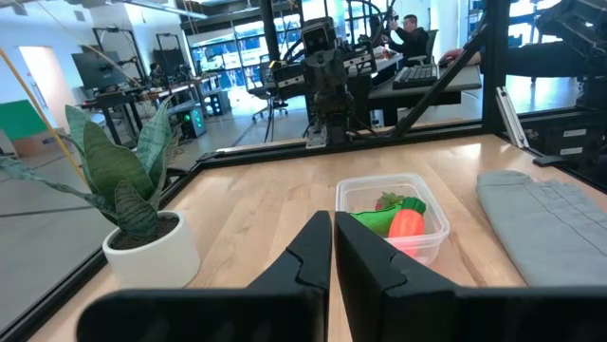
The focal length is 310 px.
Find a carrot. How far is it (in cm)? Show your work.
Location: (408, 222)
Edges: (395, 216), (422, 218)
Apparent size = sqrt((422 - 395)^2 + (218 - 216)^2) = 27 px
True size: about 3.2 cm
Depth = focal length * true size / apparent size = 310 * 3.2 / 27 = 36.7 cm
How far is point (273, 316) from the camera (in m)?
0.036
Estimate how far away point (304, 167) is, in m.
0.720
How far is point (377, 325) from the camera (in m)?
0.065
